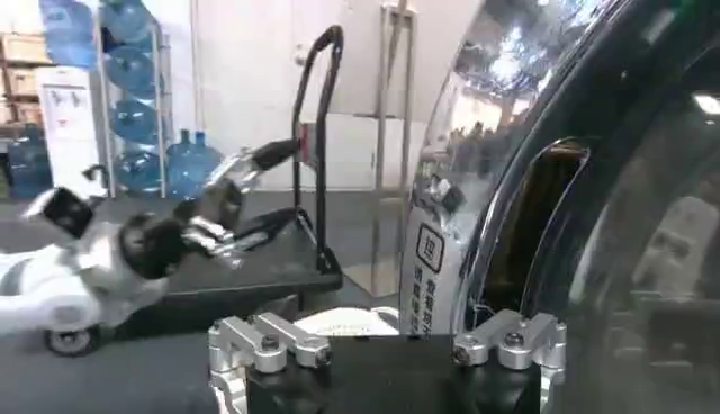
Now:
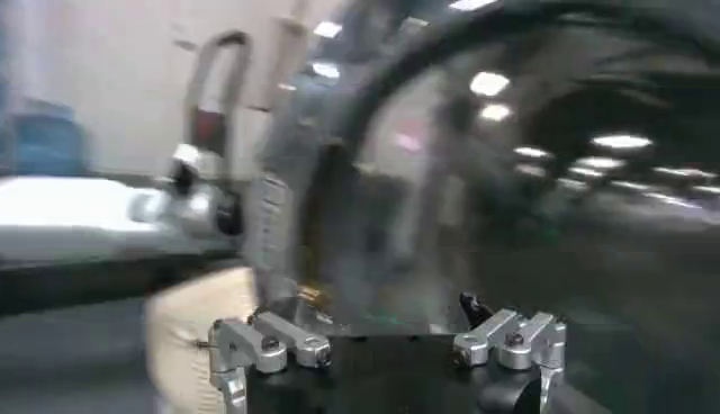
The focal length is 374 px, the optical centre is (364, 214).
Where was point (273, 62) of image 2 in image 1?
[376, 58]
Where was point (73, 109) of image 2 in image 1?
[205, 134]
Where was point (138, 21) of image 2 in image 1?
[258, 45]
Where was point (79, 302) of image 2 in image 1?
[183, 331]
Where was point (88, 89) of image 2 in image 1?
[219, 114]
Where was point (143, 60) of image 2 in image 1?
[263, 80]
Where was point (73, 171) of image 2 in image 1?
hidden
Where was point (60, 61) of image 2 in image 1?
[198, 92]
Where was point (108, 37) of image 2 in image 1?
[234, 64]
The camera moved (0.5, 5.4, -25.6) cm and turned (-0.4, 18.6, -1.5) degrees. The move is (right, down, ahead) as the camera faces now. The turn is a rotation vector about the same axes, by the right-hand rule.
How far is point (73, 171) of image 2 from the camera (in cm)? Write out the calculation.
In image 1: hidden, so can't triangulate
Depth: about 236.1 cm
